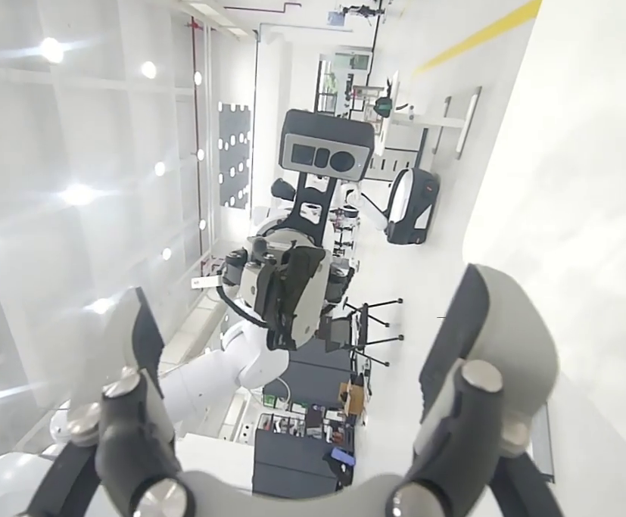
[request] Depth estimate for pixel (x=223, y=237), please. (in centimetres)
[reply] Around 851.0 centimetres.
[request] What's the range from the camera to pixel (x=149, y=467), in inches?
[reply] Around 2.5 inches.
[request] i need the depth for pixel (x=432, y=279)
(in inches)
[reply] Around 115.9 inches.
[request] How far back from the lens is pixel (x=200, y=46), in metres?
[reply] Around 7.539 metres.
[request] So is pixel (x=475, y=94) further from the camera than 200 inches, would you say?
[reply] No.
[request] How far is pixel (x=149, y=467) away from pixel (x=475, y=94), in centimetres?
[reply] Around 301.1 centimetres.
